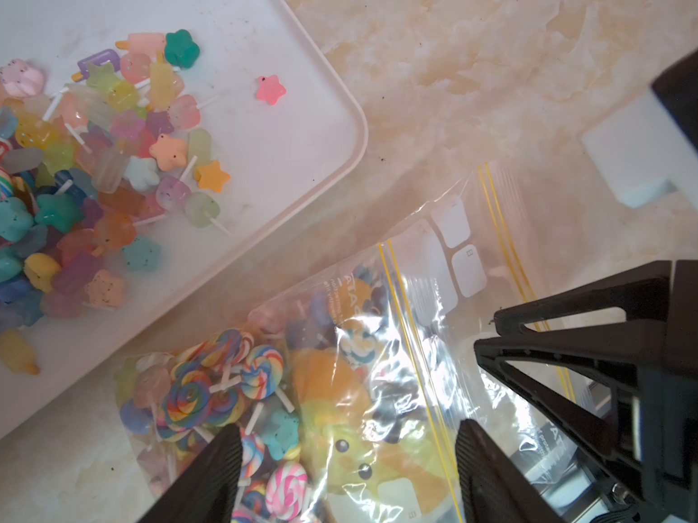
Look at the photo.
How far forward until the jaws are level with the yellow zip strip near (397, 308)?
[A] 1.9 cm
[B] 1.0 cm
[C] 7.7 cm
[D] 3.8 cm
[C]
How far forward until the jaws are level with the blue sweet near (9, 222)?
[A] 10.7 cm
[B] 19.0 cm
[A]
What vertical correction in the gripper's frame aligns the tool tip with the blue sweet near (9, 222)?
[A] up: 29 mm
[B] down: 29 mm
[A]
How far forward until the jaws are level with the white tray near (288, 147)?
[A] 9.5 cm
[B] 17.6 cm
[B]
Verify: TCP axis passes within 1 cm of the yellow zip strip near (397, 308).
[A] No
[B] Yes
[A]
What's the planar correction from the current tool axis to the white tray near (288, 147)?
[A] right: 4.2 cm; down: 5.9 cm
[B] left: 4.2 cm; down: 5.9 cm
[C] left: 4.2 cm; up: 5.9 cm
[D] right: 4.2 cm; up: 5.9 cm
[C]
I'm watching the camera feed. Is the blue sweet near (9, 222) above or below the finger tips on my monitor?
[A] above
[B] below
[A]
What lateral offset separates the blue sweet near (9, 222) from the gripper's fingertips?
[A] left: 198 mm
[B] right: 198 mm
[A]
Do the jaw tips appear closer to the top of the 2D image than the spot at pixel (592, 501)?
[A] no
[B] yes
[B]
